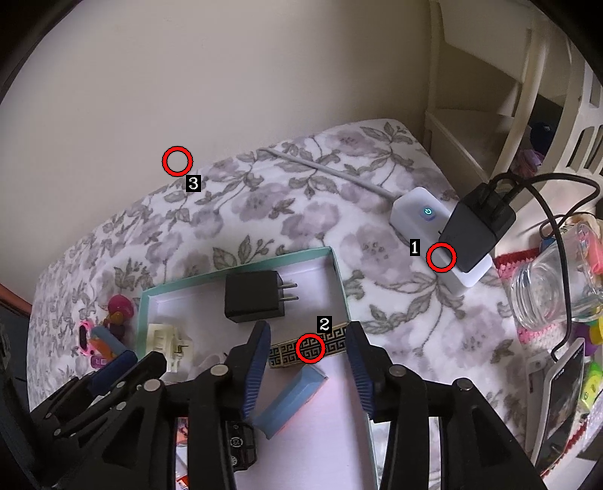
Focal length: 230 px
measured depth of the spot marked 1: 0.19 m
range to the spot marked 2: 0.17 m
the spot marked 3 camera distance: 0.35 m
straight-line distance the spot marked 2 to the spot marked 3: 0.39 m
